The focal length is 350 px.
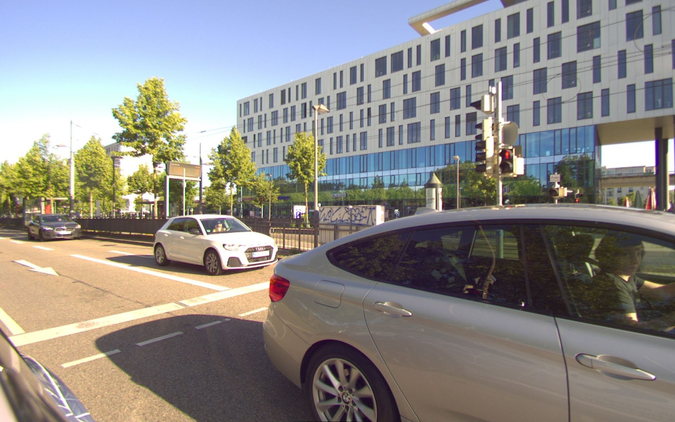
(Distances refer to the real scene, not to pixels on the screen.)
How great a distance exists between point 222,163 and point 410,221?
109ft

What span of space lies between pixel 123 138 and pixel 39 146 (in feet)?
65.7

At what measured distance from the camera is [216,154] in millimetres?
33426

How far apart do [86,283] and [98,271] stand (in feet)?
6.33

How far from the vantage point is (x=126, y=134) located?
18.7 meters

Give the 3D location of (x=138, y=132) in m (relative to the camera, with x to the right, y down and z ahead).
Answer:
(-9.74, -3.76, 17.62)

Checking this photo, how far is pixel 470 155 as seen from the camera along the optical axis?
43.5 metres

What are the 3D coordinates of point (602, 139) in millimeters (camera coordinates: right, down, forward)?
(32290, -8173, 41909)

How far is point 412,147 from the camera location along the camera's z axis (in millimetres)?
48564

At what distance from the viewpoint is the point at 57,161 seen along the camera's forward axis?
30495mm

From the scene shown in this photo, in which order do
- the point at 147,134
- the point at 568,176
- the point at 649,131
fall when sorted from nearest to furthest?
the point at 568,176 < the point at 147,134 < the point at 649,131

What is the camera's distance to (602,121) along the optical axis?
35301 mm

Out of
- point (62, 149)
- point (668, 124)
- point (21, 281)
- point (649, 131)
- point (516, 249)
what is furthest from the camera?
point (649, 131)

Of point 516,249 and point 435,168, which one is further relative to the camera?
point 435,168

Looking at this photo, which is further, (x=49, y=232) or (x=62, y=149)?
(x=62, y=149)

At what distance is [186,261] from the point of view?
895cm

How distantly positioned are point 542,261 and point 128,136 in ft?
65.0

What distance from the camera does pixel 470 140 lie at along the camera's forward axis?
43.5m

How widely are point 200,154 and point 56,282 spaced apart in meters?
30.6

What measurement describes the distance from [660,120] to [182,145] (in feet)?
140

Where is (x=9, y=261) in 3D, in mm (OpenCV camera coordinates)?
(-11265, 1738, 12248)

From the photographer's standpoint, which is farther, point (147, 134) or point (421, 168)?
point (421, 168)

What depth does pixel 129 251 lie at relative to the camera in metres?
14.5
